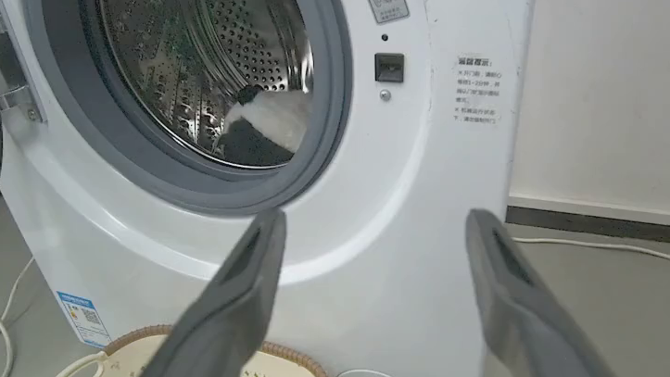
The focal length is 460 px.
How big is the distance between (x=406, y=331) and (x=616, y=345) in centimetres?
43.1

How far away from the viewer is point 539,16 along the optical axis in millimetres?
753

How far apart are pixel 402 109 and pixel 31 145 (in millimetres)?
445

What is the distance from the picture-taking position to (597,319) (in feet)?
2.325

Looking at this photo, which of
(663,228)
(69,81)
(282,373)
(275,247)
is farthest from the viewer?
(663,228)

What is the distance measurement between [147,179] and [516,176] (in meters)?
0.697

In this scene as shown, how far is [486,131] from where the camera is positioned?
0.320 meters

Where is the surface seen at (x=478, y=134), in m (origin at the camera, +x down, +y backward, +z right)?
(-0.039, -0.324, 0.104)

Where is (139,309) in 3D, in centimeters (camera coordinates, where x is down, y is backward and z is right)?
(16.2, -61.6, -26.1)

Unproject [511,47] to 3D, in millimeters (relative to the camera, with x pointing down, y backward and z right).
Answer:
(-92, -288, 114)

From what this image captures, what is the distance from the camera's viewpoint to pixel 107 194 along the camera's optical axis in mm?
547

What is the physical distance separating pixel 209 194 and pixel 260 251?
411 millimetres

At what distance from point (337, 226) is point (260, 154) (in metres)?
0.203

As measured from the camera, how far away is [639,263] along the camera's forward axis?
806 millimetres

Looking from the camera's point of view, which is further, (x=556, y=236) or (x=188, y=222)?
(x=556, y=236)

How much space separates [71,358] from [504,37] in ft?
2.626

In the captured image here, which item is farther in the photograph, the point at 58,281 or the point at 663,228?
the point at 663,228

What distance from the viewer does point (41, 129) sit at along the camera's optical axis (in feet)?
1.751

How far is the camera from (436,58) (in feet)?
1.015

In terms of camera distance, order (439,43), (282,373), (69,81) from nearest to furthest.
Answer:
(439,43) < (69,81) < (282,373)

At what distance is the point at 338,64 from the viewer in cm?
35.9

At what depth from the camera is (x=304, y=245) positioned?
0.468 metres

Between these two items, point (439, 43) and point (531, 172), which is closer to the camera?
point (439, 43)
